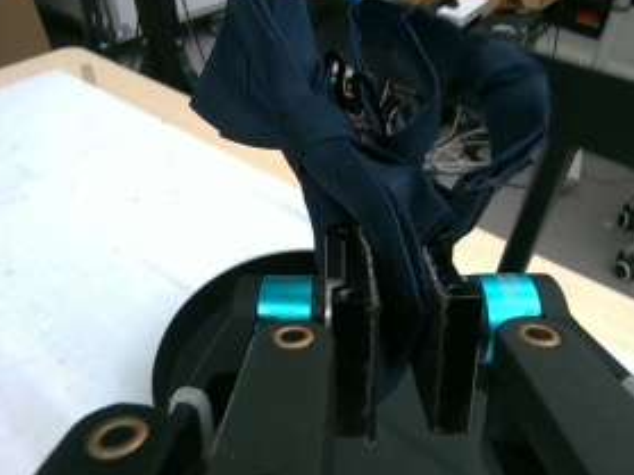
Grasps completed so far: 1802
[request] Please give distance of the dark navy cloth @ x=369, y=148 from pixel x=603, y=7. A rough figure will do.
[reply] 2761 millimeters
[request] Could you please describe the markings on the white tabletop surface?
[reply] The white surface has a few small, faint dark specks and smudges.
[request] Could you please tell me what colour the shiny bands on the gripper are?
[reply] Bright turquoise blue
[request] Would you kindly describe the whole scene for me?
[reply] A black robotic gripper is holding a bunched-up piece of dark blue fabric above a dark round object. To the left is a table with a white surface and a pale wood-coloured edge. Behind it are tangled cables, a grey floor and some dark furniture or equipment.
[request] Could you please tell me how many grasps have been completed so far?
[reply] 1802 grasps
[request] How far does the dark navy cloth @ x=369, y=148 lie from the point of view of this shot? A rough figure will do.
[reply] 106 millimeters
